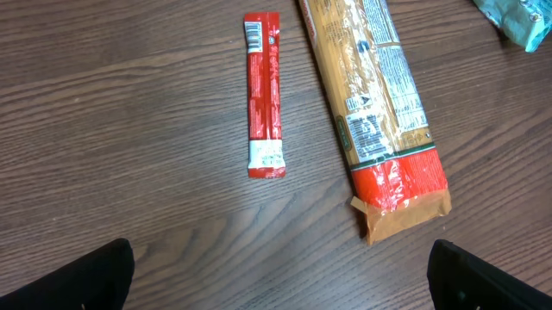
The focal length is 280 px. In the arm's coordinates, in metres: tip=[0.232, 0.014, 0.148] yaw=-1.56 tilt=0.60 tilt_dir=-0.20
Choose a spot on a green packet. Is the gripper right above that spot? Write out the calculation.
Green packet: pixel (522, 16)
Spot straight below the gripper: (249, 215)
Error right in the image ~ 0.272 m
Error up in the image ~ 0.202 m
Image right, in the arm's axes = (cos(yaw), sin(yaw)) = (cos(-1.56), sin(-1.56)) = (0.011, -1.000)
Image up, in the arm's axes = (-sin(yaw), cos(yaw)) = (1.000, 0.011)
Move = error right * image right + error up * image up = 0.272 * (0.011, -1.000) + 0.202 * (1.000, 0.011) = (0.205, -0.270) m
Target = tip + move = (0.232, 0.014) + (0.205, -0.270) = (0.437, -0.256) m
Length of the move = sqrt(0.205**2 + (-0.270)**2) = 0.339 m
Lined up (within 0.02 m)? 0.339 >= 0.02, so no
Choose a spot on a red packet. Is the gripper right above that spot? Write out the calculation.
Red packet: pixel (267, 164)
Spot straight below the gripper: (249, 215)
Error right in the image ~ 0.014 m
Error up in the image ~ 0.045 m
Image right, in the arm's axes = (cos(yaw), sin(yaw)) = (cos(-1.56), sin(-1.56)) = (0.011, -1.000)
Image up, in the arm's axes = (-sin(yaw), cos(yaw)) = (1.000, 0.011)
Move = error right * image right + error up * image up = 0.014 * (0.011, -1.000) + 0.045 * (1.000, 0.011) = (0.045, -0.014) m
Target = tip + move = (0.232, 0.014) + (0.045, -0.014) = (0.277, 0.000) m
Length of the move = sqrt(0.045**2 + (-0.014)**2) = 0.047 m
Lined up (within 0.02 m)? 0.047 >= 0.02, so no
